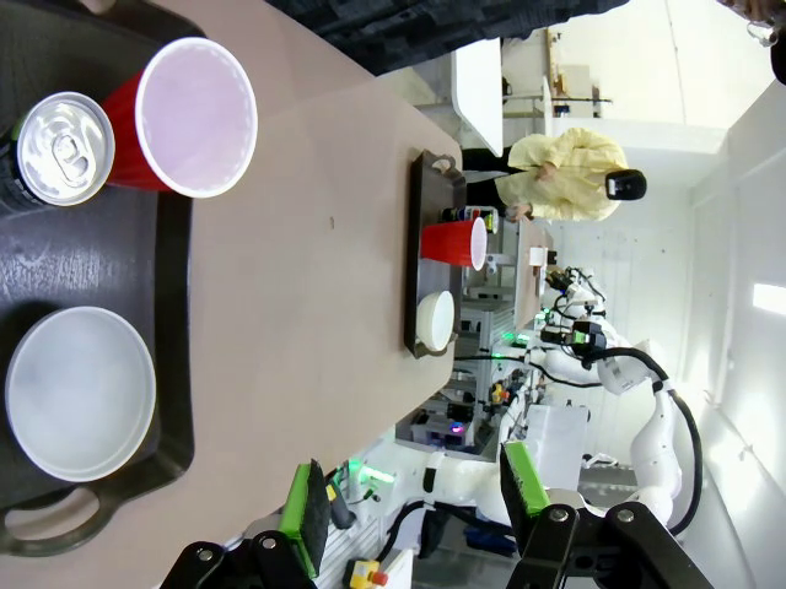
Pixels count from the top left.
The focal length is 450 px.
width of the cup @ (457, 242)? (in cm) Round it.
approximately 8 cm
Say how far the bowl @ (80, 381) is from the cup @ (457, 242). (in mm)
approximately 652 mm
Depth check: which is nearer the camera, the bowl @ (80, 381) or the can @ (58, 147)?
the can
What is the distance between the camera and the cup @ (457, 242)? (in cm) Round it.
approximately 79 cm
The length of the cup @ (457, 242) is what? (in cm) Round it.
approximately 13 cm
